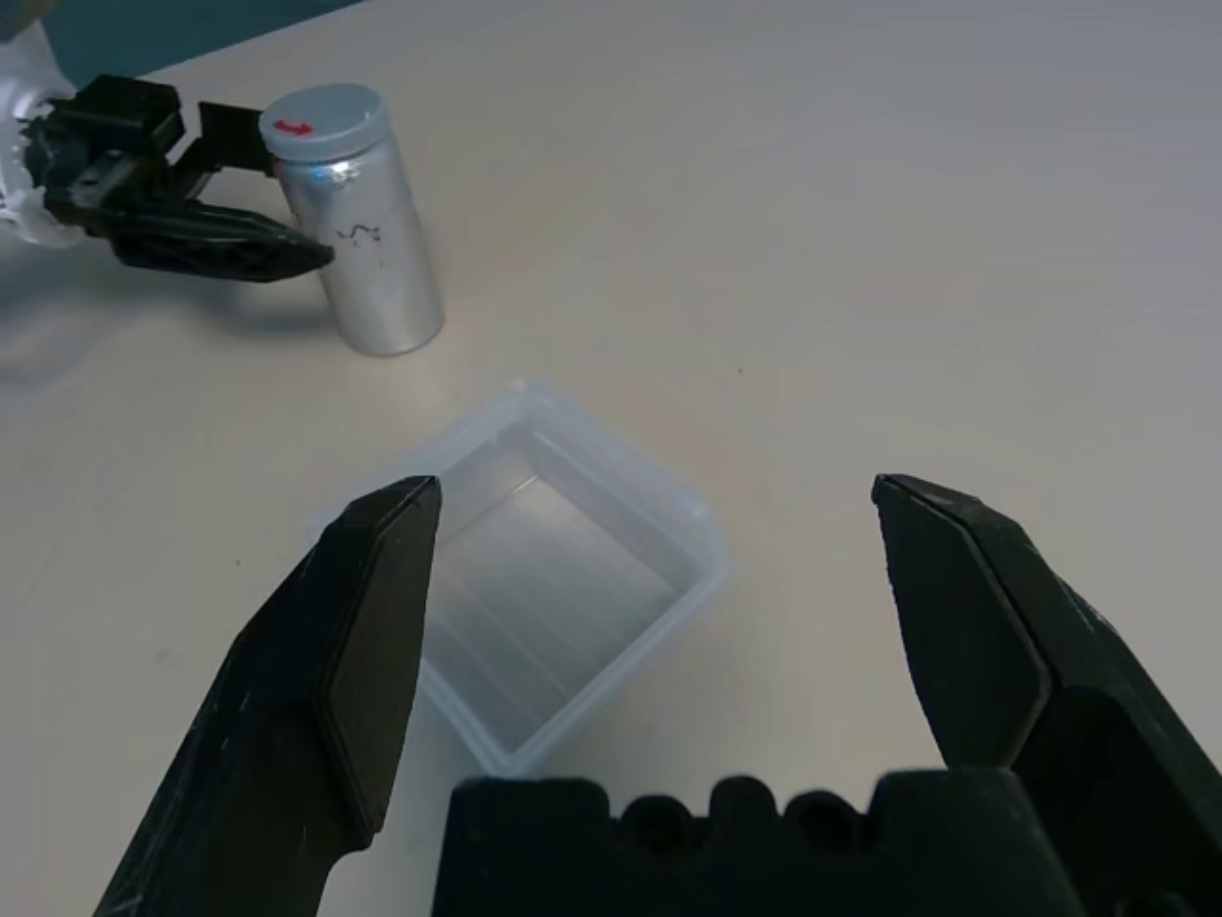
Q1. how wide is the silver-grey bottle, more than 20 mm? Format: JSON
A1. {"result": true}

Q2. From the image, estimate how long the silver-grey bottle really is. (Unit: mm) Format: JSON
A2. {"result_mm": 123}

